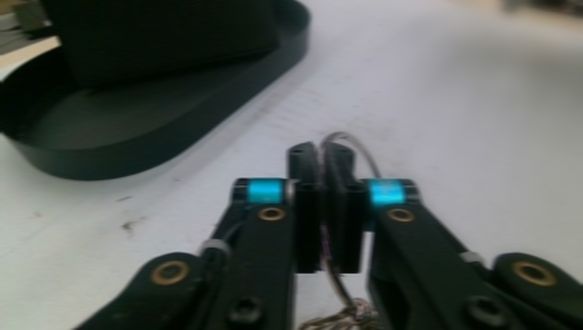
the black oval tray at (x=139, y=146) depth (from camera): 19 cm.
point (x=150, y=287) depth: 5 cm.
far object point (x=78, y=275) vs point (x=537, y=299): Point (x=78, y=275).
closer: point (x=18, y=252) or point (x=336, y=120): Point (x=18, y=252).
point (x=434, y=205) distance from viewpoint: 19 cm.
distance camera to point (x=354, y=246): 9 cm.
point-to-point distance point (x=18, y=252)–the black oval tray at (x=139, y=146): 8 cm.
